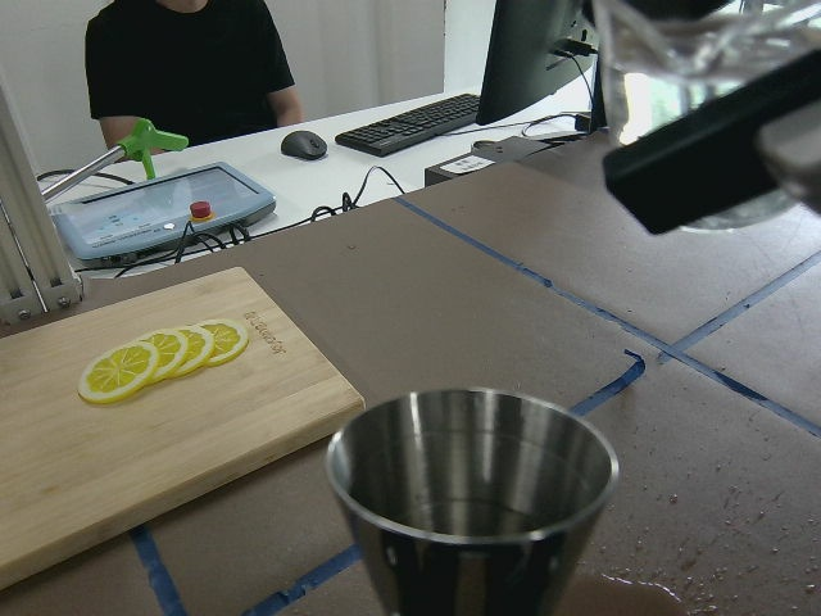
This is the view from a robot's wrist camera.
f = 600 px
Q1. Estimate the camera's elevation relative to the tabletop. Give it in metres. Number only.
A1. 0.300

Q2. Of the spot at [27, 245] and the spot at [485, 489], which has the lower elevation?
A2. spot at [27, 245]

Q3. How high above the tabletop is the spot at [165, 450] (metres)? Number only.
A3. 0.017

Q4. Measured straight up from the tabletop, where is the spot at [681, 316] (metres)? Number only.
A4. 0.000

